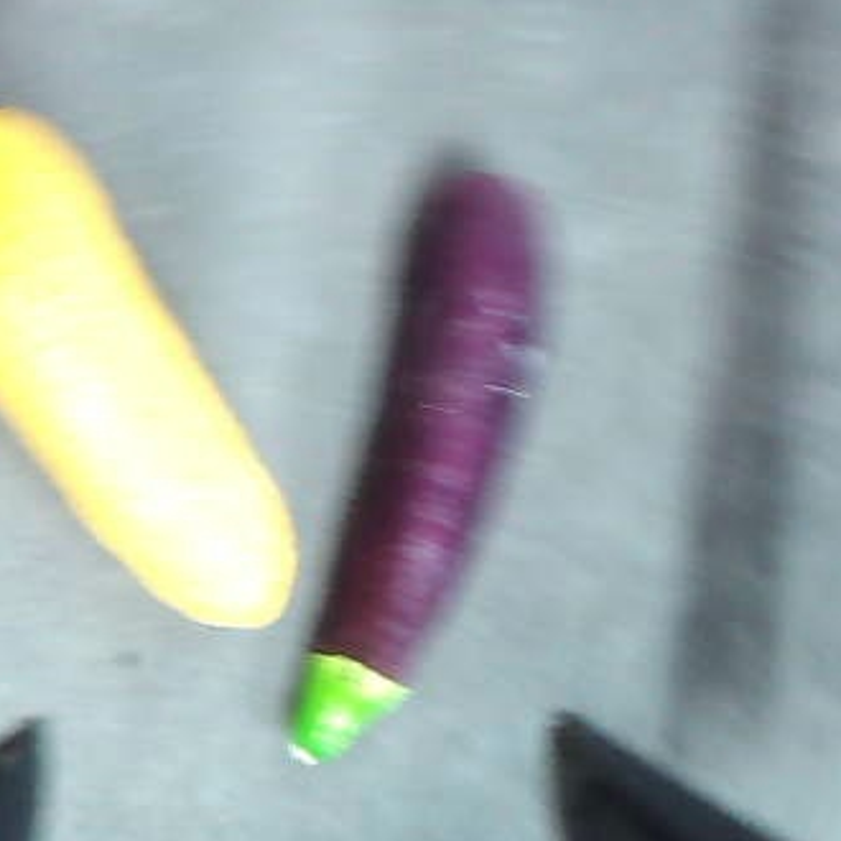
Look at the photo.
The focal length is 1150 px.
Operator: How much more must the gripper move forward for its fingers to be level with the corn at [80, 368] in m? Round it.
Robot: Roughly 0.13m.
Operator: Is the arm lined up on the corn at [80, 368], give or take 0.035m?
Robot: no
